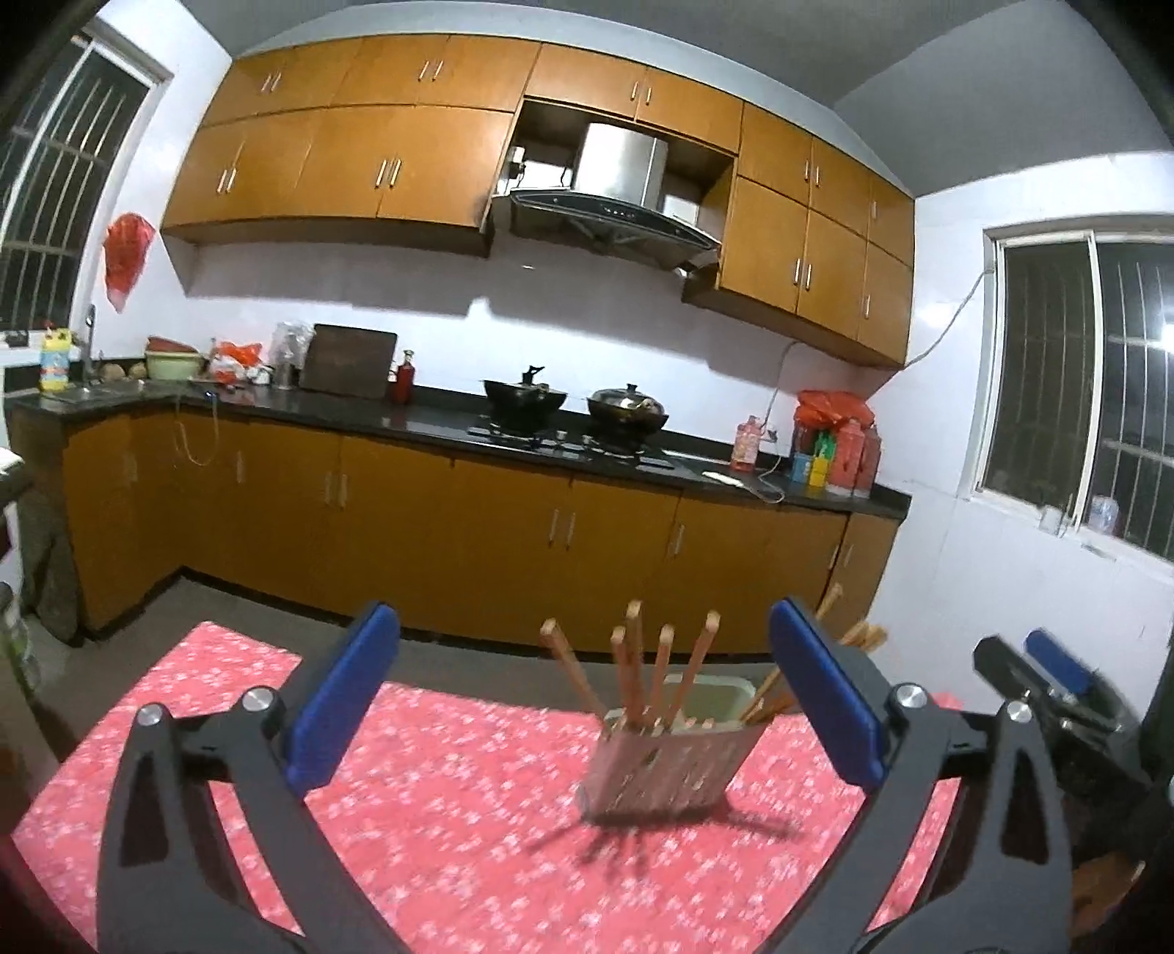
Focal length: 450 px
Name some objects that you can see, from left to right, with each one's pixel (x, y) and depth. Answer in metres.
1. dark cutting board: [341, 360], 1.683 m
2. range hood: [610, 205], 1.359 m
3. wooden cabinet: [610, 543], 1.502 m
4. wooden cabinet: [681, 106], 1.362 m
5. wooden cabinet: [763, 247], 1.558 m
6. wooden cabinet: [775, 153], 1.461 m
7. red plastic bag: [816, 409], 1.986 m
8. wooden cabinet: [830, 293], 1.642 m
9. wooden cabinet: [841, 191], 1.538 m
10. wooden cabinet: [863, 552], 1.710 m
11. wooden cabinet: [883, 326], 1.721 m
12. wooden cabinet: [891, 227], 1.615 m

